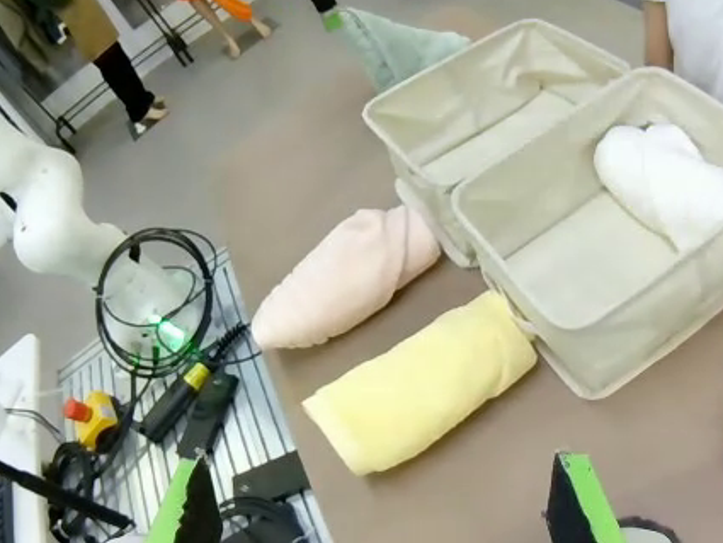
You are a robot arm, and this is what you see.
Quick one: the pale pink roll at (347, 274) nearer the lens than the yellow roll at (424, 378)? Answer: No.
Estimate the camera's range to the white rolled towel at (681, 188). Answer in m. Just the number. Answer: 0.549
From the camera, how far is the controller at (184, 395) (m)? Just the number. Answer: 0.986
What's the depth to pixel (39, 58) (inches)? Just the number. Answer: 143.9
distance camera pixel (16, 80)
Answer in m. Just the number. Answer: 3.824
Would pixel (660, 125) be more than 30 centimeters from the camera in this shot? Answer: Yes.
